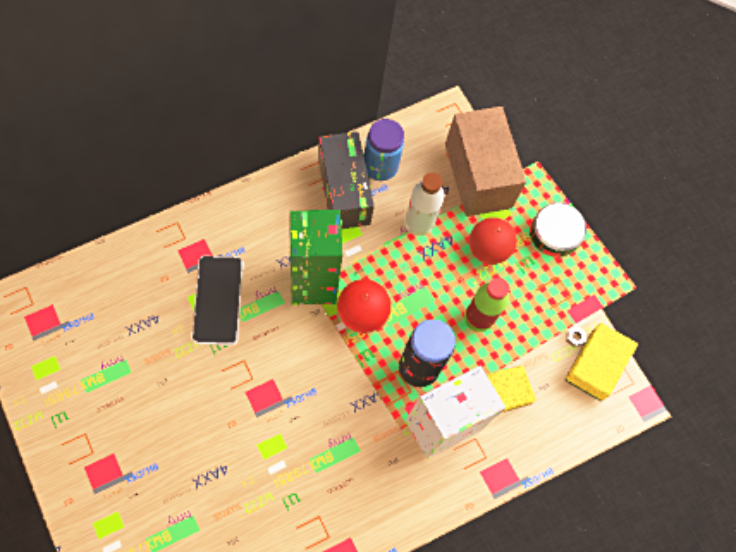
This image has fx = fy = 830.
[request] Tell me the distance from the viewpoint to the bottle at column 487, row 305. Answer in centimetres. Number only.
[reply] 123
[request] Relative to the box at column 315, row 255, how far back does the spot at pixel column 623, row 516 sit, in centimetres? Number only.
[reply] 81
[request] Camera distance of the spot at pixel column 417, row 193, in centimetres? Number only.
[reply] 128
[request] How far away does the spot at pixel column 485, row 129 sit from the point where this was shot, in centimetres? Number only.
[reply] 136
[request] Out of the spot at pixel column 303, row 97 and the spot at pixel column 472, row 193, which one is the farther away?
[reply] spot at pixel column 303, row 97
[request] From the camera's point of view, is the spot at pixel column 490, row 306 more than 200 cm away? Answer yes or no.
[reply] no
